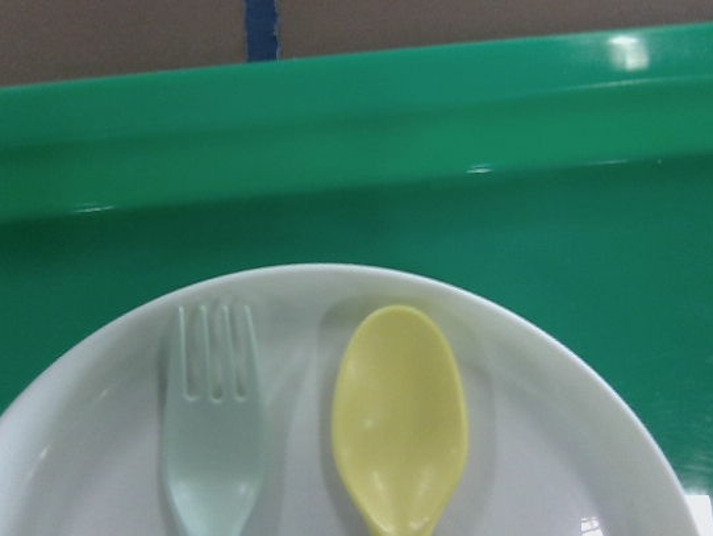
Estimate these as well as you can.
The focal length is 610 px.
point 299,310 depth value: 6.0 inches.
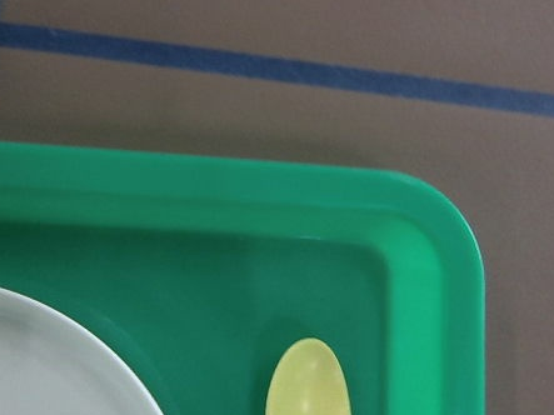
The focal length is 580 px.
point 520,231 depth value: 9.9 inches.
